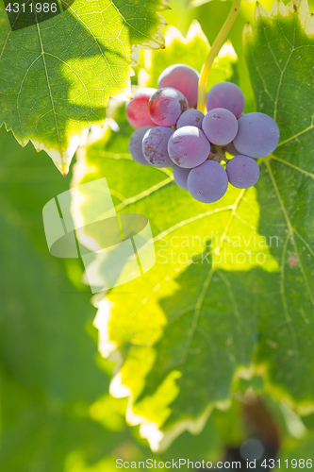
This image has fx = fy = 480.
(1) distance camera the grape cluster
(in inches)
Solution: 5.9
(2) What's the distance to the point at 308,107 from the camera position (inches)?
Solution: 6.6
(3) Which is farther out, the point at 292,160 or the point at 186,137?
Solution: point at 292,160
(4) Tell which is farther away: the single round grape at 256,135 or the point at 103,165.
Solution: point at 103,165
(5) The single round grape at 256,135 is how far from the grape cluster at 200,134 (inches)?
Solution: 0.7
